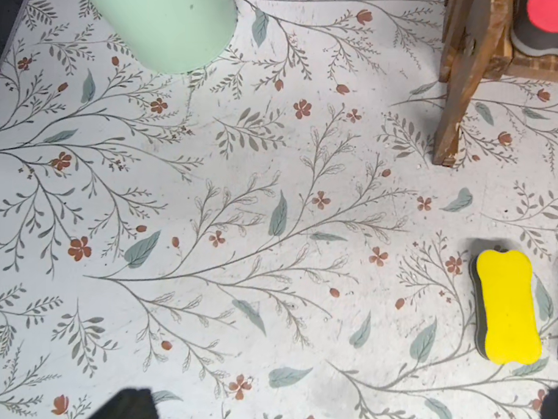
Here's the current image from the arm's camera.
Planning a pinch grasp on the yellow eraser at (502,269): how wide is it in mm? 34 millimeters.
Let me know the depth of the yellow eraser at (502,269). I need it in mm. 292 millimeters.
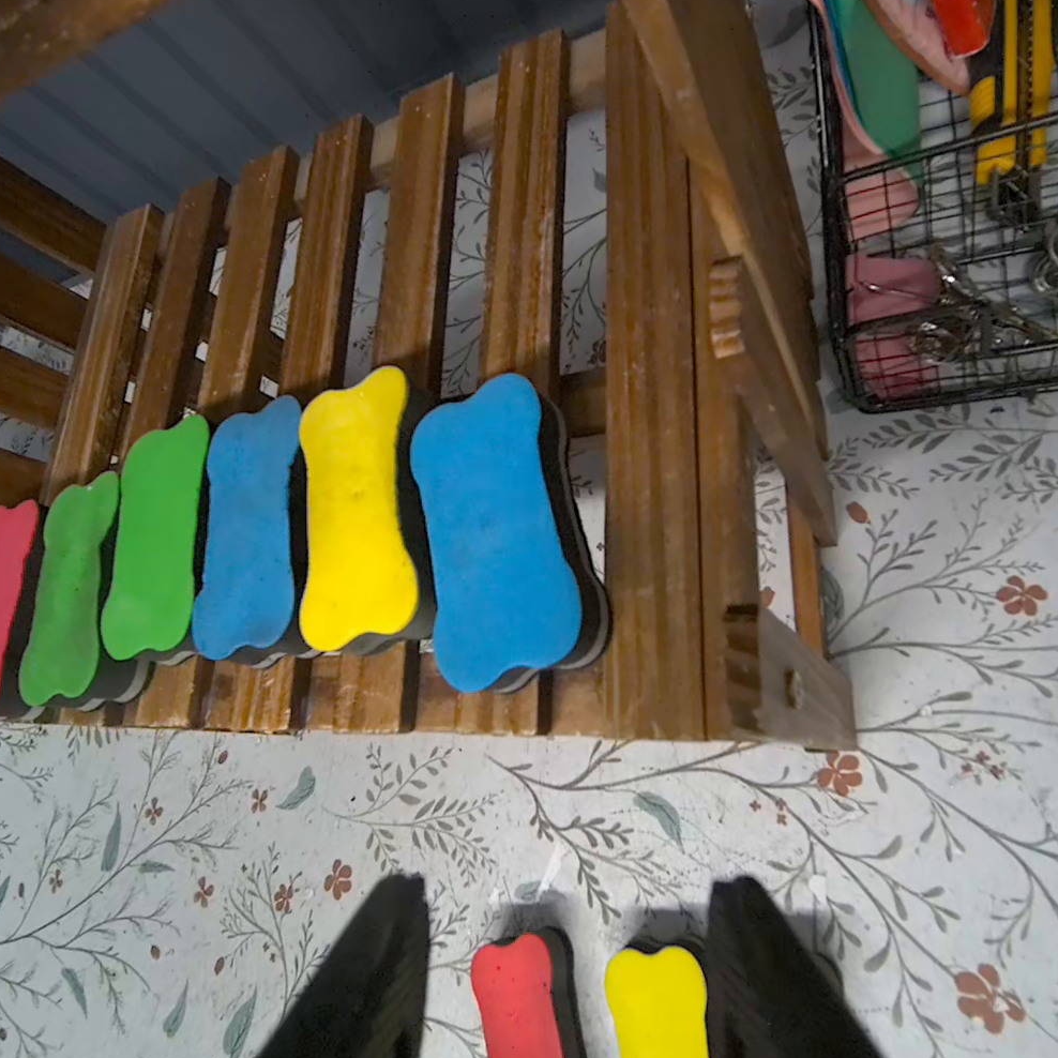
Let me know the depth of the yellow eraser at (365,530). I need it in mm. 193 millimeters.
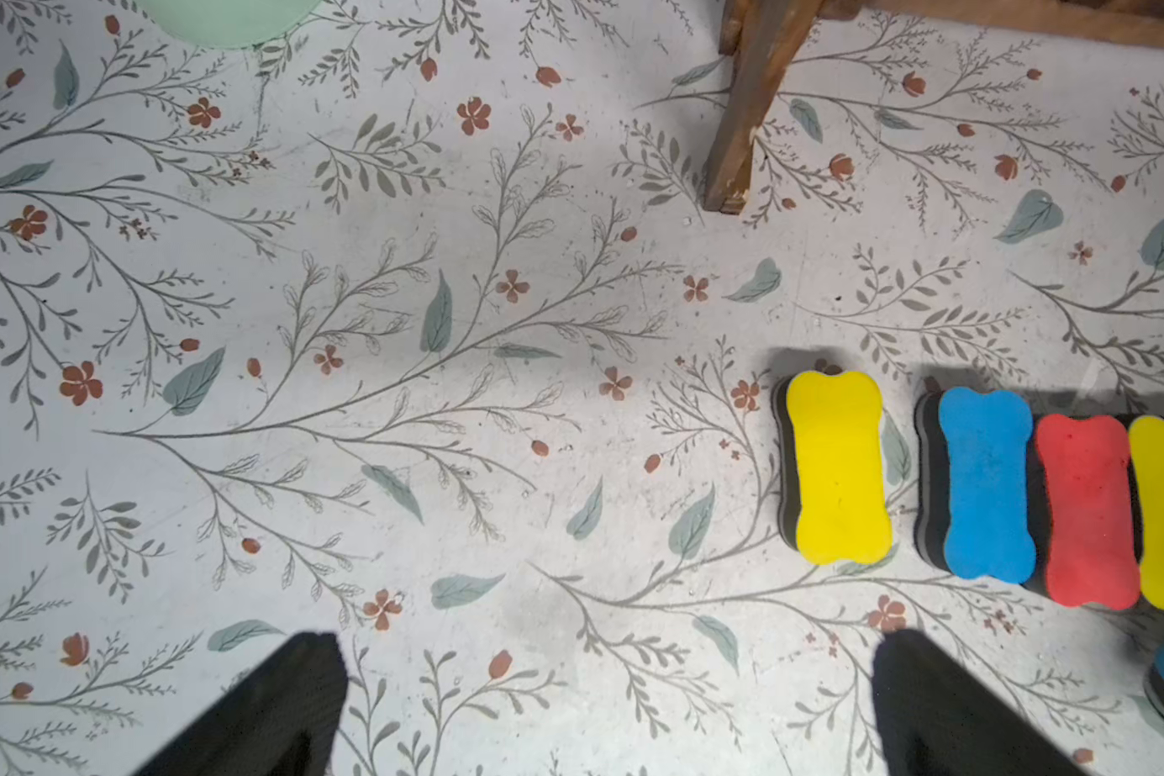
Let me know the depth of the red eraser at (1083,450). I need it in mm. 226 millimeters.
